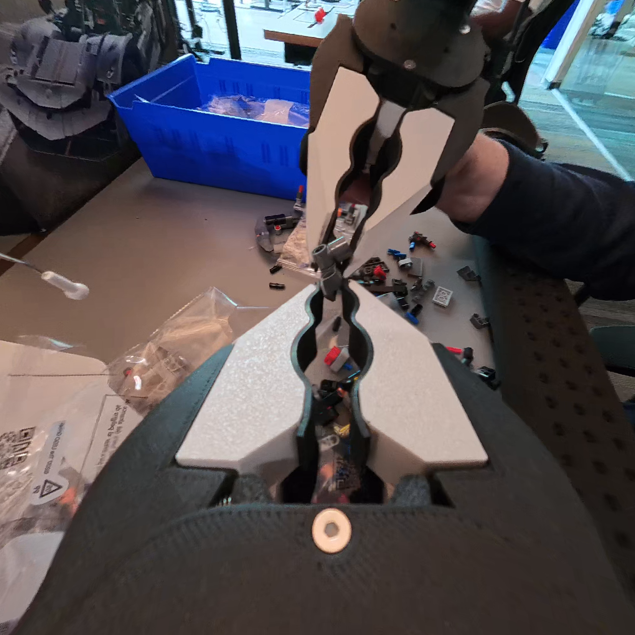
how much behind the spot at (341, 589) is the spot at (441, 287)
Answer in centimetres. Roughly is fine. Approximately 29 cm
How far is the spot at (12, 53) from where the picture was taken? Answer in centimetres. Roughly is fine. Approximately 32 cm
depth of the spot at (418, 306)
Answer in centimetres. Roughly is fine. Approximately 32 cm
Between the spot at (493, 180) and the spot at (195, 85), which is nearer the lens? The spot at (493, 180)
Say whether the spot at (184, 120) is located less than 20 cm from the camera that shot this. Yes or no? No
